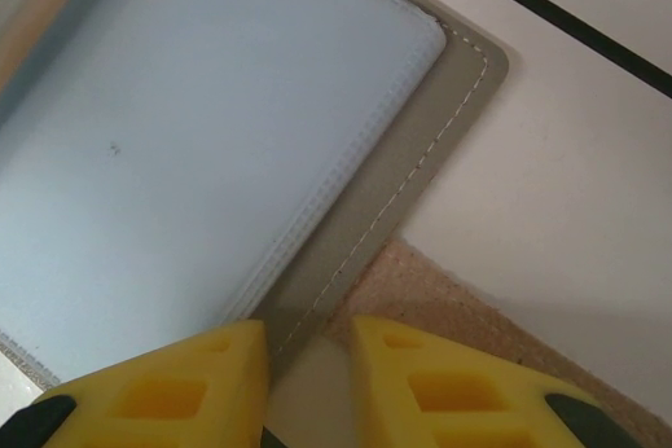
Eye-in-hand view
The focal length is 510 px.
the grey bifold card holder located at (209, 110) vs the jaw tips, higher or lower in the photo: Higher
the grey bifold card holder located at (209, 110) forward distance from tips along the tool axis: 24 mm
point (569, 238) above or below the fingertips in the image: Above
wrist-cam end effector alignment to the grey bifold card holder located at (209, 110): Left: 19 mm and up: 36 mm
